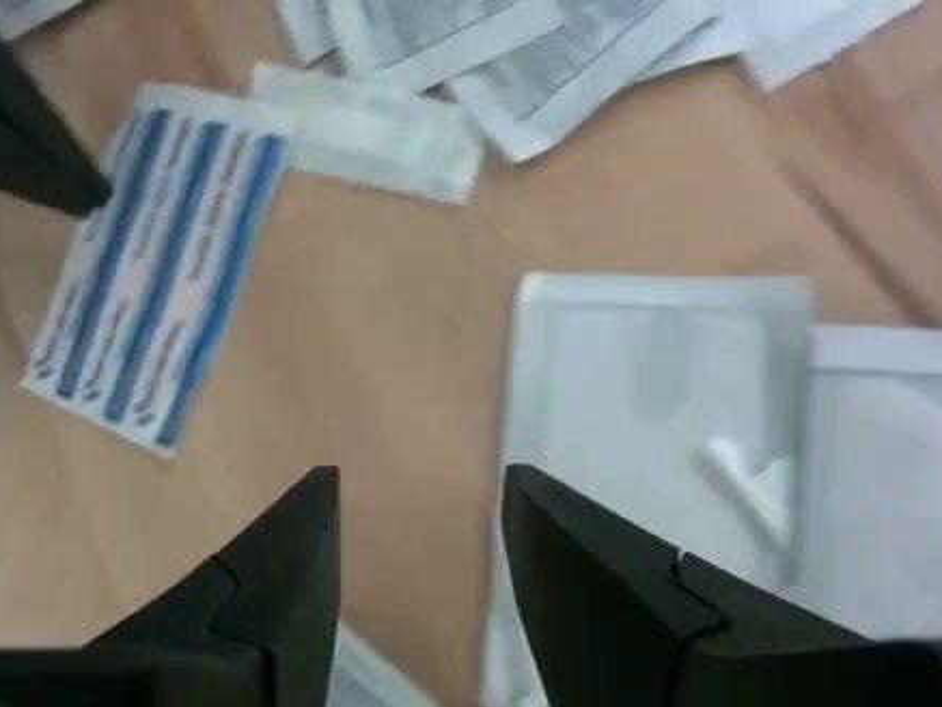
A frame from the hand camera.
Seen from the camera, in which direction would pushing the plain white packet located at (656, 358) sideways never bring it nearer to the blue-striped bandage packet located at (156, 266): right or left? right
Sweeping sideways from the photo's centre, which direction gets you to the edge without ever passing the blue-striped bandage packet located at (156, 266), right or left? right
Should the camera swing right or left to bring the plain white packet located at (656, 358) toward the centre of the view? right
